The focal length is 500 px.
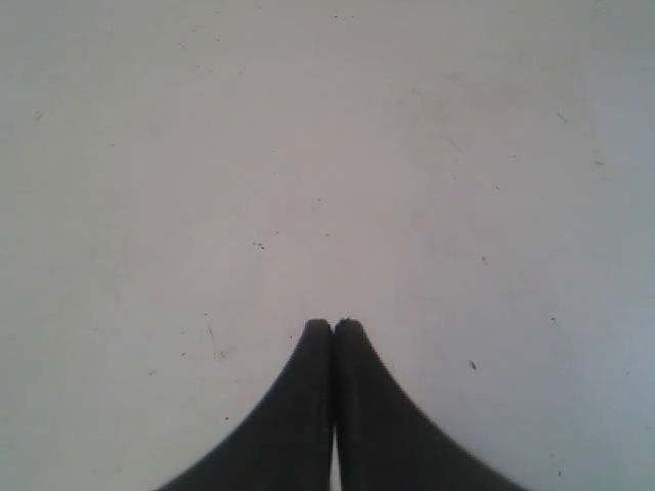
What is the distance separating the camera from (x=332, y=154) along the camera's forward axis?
1.290 feet

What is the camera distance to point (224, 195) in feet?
1.175

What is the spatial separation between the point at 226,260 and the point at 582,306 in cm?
21.1

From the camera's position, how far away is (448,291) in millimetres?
296

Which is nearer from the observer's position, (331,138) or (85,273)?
(85,273)

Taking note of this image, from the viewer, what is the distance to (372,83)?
0.477 meters

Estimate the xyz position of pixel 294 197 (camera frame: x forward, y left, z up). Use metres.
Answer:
(0.356, 0.022, 0.018)

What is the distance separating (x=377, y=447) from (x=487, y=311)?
9.23 inches

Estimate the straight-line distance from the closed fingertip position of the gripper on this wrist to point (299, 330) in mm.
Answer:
160

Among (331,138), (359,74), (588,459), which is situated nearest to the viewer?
(588,459)

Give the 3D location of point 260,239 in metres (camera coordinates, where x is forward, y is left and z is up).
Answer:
(0.326, 0.042, -0.011)

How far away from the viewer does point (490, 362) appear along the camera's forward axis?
0.264 metres

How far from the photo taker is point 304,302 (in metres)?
0.290

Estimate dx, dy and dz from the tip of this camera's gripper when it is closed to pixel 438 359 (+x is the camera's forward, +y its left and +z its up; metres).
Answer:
(0.144, -0.057, -0.040)

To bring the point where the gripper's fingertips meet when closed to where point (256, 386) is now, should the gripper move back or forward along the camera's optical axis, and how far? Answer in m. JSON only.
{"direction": "forward", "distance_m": 0.134}

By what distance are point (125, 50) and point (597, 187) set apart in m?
0.462

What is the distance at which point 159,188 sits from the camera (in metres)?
0.365

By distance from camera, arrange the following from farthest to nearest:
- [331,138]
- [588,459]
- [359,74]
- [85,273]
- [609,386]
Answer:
[359,74] → [331,138] → [85,273] → [609,386] → [588,459]

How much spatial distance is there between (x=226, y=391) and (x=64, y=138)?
0.274 meters

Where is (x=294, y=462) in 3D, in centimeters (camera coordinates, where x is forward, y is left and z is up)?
(6.4, 0.4, -3.0)

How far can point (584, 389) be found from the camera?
10.02 inches

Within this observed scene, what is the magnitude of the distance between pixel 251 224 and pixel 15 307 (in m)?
0.143

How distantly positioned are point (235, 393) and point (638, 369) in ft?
0.675

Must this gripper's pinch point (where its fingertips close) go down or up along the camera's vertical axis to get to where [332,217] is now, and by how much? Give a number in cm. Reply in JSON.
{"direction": "up", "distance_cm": 3.6}

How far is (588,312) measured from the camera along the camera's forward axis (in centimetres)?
28.6

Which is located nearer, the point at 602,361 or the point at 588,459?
the point at 588,459

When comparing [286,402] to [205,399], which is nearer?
[286,402]
